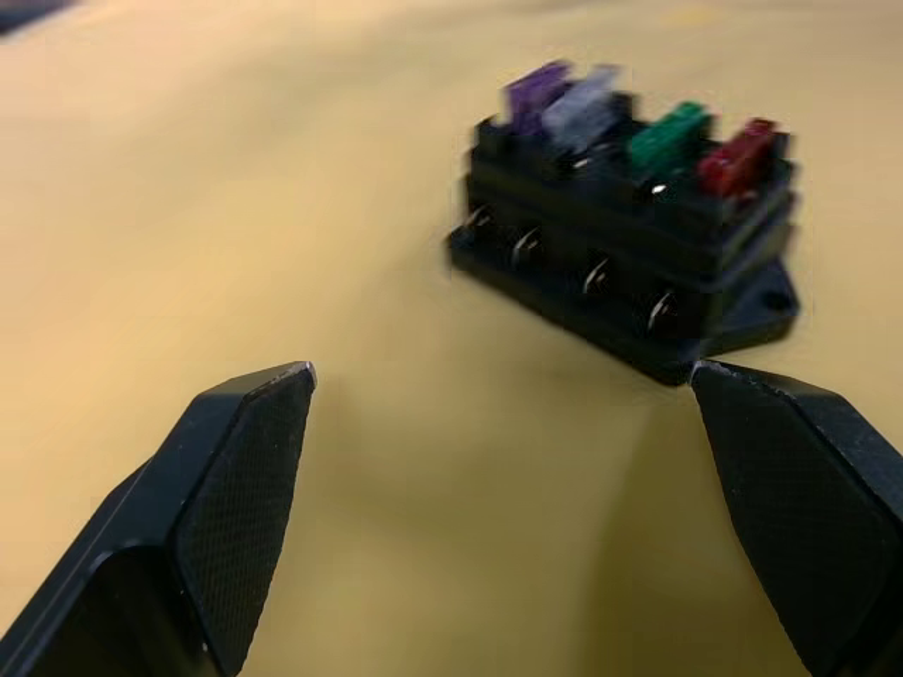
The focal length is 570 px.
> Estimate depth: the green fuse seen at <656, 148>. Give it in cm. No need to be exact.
11 centimeters
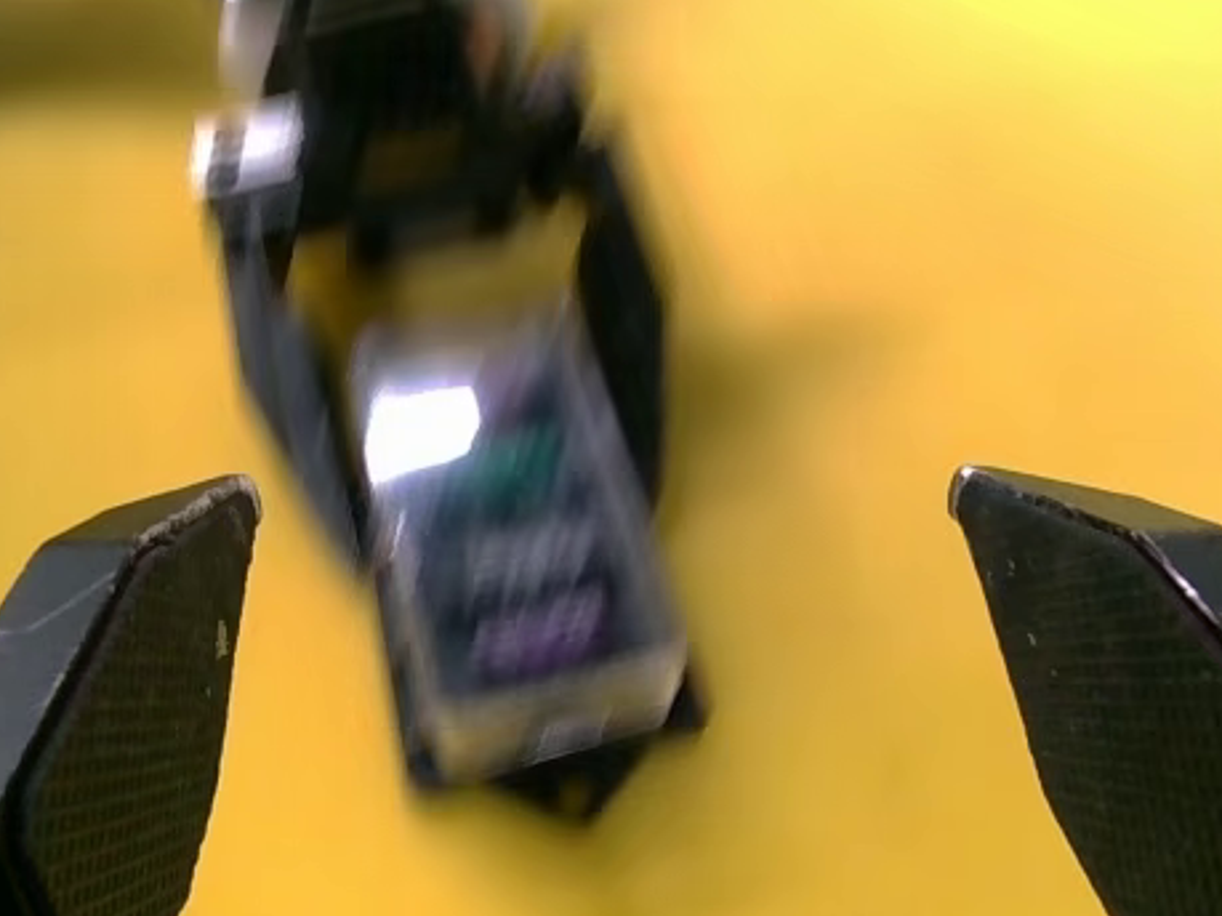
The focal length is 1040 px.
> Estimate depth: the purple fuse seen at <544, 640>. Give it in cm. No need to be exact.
15 centimeters
